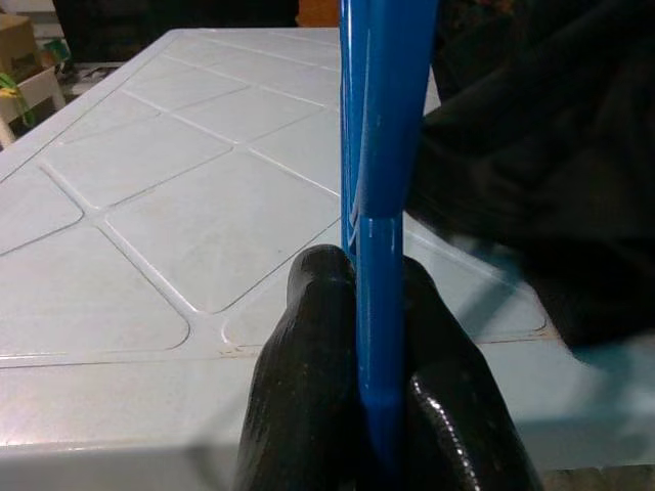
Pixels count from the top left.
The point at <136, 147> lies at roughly 30.0 cm from the camera.
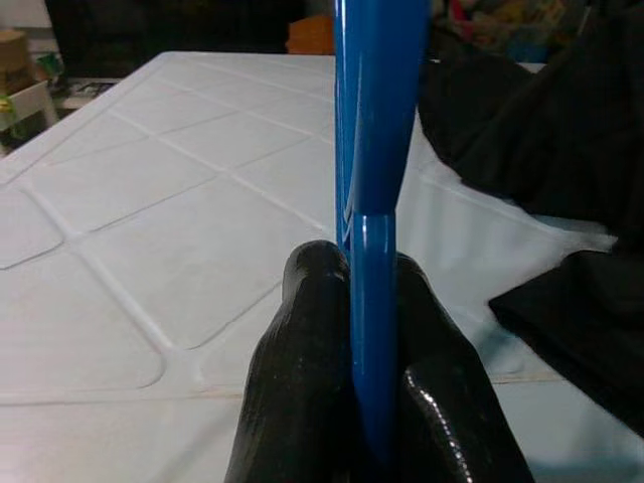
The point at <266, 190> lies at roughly 28.5 cm from the camera.
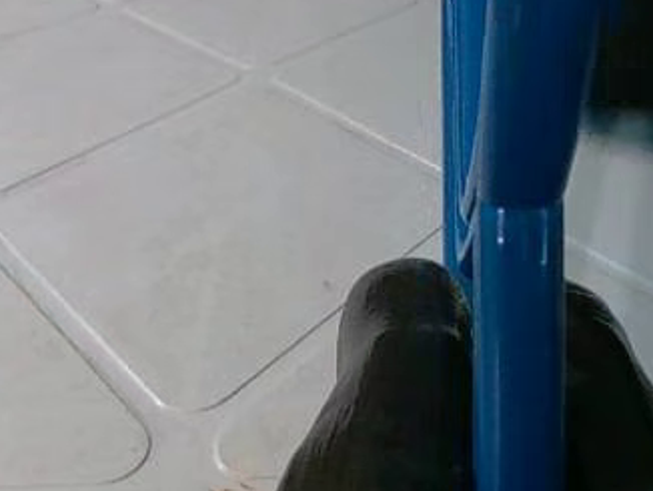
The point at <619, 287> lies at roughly 19.4 cm from the camera.
